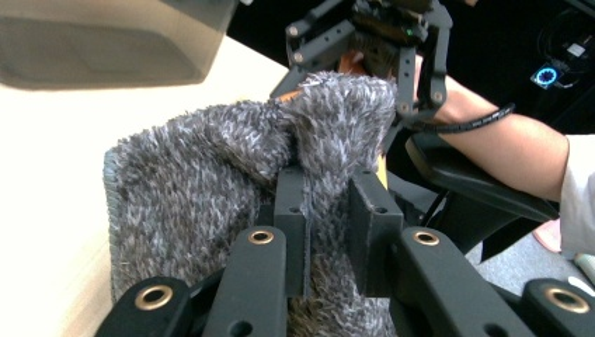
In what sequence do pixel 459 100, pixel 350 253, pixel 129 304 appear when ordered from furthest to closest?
pixel 459 100 > pixel 350 253 > pixel 129 304

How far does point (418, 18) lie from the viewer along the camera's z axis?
19.7cm

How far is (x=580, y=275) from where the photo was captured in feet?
6.162

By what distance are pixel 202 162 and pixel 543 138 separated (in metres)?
0.392

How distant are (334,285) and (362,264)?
0.019m

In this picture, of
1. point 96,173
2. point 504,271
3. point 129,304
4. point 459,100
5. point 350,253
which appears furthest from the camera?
point 504,271

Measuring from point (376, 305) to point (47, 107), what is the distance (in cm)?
28.2

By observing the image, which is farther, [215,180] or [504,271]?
[504,271]

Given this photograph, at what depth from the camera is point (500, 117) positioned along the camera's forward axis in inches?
12.81

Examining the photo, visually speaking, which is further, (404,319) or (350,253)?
(350,253)

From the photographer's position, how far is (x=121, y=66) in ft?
0.911

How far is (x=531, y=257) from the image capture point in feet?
5.791

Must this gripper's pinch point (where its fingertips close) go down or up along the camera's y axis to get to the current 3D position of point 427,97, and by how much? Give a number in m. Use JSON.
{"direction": "up", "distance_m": 0.050}

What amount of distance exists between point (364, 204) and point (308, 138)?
29mm

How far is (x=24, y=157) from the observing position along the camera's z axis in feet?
0.666

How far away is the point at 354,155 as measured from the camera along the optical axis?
10.0 centimetres

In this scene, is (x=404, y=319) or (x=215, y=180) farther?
(x=215, y=180)

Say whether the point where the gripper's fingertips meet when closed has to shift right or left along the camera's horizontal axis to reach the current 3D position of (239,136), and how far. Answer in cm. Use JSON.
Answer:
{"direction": "left", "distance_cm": 3.0}

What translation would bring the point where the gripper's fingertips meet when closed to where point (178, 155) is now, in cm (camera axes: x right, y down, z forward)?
(-5.4, -1.2, 0.0)

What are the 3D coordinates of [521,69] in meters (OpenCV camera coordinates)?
(0.783, -0.347, 1.056)

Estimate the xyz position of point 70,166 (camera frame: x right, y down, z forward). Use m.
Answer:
(-0.160, -0.002, 0.213)

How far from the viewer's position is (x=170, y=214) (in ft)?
0.367

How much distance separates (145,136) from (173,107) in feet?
0.689

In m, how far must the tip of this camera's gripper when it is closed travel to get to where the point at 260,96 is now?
0.308

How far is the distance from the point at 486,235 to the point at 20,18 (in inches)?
22.72

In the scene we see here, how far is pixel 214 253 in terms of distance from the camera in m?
0.107

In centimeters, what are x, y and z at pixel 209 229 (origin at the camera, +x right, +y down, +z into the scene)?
(-3.1, 2.2, 10.8)
